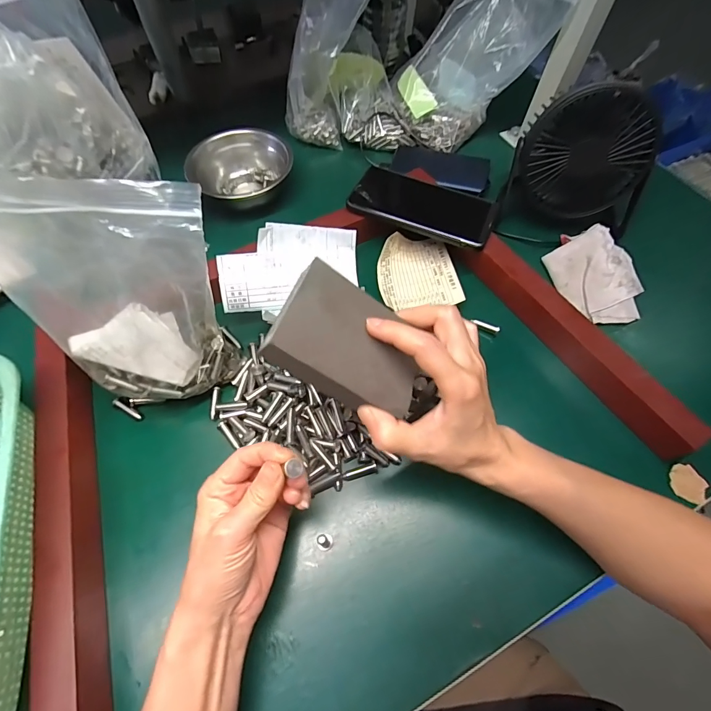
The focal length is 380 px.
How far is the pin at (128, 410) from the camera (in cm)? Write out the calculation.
Endpoints: (114, 399), (143, 418)
Real span ≈ 3.3 cm
Span in the image = √((143 - 114)² + (418 - 399)²) = 35 px
Depth = focal length × real span / span in the image = 380 × 3.3 / 35 = 35.8 cm
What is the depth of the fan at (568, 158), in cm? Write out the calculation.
Endpoints: (615, 79), (568, 228)
Real span ≈ 16.9 cm
Span in the image = √((615 - 568)² + (228 - 79)²) = 156 px
Depth = focal length × real span / span in the image = 380 × 16.9 / 156 = 41.2 cm
